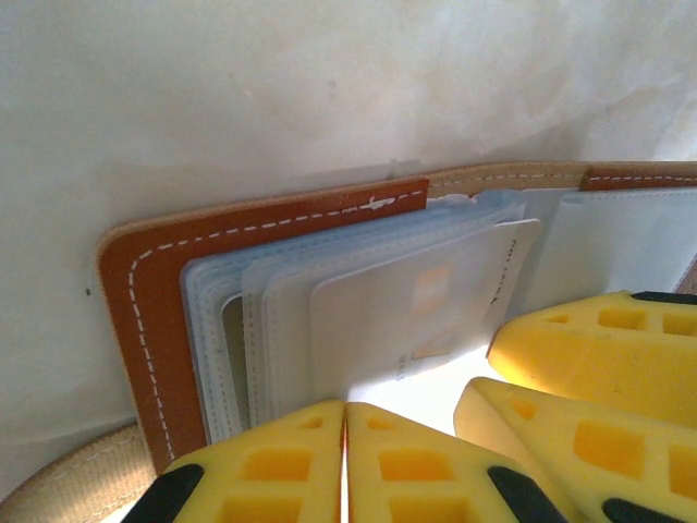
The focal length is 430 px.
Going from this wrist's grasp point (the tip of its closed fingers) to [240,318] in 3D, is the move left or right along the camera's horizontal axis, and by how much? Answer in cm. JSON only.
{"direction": "left", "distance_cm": 1.7}

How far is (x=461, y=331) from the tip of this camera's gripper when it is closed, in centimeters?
3.5

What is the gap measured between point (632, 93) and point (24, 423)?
0.482 ft

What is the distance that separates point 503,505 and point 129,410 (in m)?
0.064

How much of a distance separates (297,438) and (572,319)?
7.5 centimetres

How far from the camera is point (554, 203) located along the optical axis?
0.102 m

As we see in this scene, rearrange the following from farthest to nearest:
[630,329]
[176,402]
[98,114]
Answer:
[630,329], [176,402], [98,114]

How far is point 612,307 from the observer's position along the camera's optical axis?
108 millimetres

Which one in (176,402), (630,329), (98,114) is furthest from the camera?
(630,329)

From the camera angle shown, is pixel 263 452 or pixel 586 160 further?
pixel 586 160

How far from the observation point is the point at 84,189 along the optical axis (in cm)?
5.5

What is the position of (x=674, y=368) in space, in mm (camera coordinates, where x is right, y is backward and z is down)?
(72, -91, 22)

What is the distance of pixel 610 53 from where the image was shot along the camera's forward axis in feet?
0.310

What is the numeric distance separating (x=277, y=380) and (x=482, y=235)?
5.1 cm

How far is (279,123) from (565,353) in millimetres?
87

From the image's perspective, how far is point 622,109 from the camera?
108mm

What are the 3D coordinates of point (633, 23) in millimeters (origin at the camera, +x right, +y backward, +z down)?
(64, -93, -53)

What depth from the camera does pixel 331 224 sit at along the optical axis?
0.244 feet

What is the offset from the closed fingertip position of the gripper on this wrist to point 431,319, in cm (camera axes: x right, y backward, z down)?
(1.9, -0.1, -2.2)

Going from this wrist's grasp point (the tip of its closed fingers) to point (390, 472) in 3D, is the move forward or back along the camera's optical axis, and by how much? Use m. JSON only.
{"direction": "back", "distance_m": 0.022}

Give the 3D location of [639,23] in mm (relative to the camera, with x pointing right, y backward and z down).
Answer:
(66, -94, -54)

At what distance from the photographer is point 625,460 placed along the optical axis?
0.237ft

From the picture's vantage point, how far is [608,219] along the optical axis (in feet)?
0.372

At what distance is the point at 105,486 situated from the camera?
0.080 meters

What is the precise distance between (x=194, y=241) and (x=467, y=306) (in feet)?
0.211

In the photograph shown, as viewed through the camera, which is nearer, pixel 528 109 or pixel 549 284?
pixel 528 109

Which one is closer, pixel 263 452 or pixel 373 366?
pixel 263 452
